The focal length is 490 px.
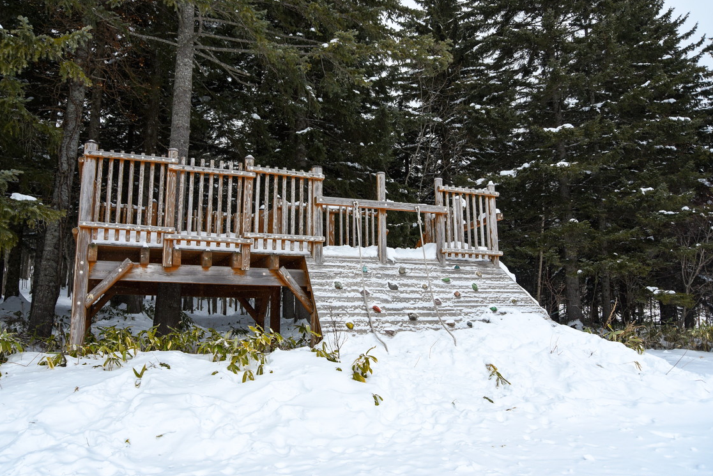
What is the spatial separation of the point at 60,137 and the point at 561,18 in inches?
601

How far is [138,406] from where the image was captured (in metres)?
4.34

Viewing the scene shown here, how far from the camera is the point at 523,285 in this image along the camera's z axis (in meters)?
21.3

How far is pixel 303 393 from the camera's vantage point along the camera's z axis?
16.1 ft

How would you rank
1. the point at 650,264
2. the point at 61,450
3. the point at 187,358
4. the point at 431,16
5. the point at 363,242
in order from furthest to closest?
1. the point at 431,16
2. the point at 650,264
3. the point at 363,242
4. the point at 187,358
5. the point at 61,450

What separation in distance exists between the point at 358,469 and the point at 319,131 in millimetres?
10642

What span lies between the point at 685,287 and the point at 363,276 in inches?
487

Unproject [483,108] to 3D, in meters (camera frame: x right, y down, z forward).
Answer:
(4.21, -4.33, 16.25)

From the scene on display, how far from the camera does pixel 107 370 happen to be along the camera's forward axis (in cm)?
521

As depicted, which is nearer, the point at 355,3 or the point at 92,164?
the point at 92,164

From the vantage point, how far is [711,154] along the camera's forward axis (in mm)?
15010

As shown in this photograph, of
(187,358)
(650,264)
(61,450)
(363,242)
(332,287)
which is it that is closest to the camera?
(61,450)

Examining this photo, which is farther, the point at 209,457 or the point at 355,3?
the point at 355,3

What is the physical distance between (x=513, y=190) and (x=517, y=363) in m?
10.7

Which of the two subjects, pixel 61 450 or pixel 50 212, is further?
pixel 50 212

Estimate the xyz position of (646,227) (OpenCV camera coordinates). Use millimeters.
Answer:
(8153, -296, 14004)

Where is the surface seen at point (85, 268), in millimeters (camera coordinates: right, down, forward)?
(-3636, 402, 6372)

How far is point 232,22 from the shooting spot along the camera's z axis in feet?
30.1

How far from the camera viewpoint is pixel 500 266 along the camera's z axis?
8.71m

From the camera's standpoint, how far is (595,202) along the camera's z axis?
1502 cm

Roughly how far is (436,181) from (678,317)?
1339cm

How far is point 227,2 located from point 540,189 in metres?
11.4

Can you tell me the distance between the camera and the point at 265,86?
41.9 feet
